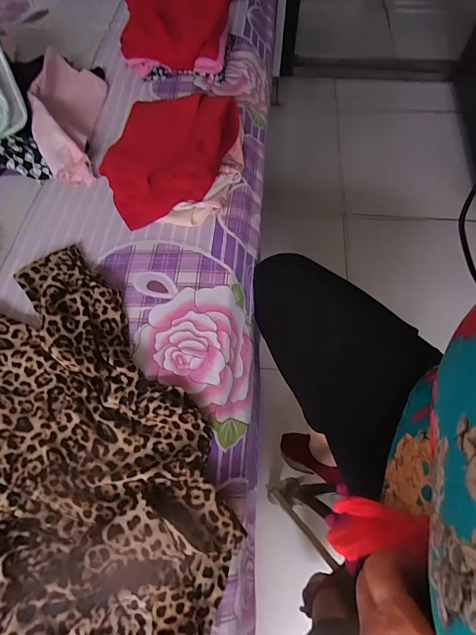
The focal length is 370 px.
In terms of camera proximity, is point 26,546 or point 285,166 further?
point 285,166

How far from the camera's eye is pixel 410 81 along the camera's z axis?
1.59 metres

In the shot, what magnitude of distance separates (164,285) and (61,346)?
0.16 metres

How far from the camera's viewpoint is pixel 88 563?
1.179 ft

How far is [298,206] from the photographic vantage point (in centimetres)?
141.0

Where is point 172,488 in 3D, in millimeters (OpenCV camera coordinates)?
(-71, 187, 407)

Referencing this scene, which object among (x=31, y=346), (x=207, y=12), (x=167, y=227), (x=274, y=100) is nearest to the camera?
(x=31, y=346)

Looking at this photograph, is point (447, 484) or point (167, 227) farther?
point (167, 227)

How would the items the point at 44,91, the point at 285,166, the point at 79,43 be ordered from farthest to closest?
the point at 285,166 → the point at 79,43 → the point at 44,91

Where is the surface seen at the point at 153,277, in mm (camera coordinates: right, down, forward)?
(-125, -59, 551)

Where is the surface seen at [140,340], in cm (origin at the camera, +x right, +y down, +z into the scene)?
(-13.4, 3.1, 51.1)

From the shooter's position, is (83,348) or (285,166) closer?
(83,348)

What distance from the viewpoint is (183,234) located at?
580 mm

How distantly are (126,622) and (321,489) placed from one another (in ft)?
1.06

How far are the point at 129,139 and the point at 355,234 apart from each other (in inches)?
41.91

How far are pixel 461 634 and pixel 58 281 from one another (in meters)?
0.54

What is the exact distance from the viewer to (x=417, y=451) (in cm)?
32.8

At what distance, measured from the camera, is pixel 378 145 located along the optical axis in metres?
1.65

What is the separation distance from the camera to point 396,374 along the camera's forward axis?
0.52m

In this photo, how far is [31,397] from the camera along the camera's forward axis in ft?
1.52

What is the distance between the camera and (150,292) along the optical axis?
54.0 cm

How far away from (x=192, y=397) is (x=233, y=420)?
6.3cm

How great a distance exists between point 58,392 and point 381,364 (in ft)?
1.42
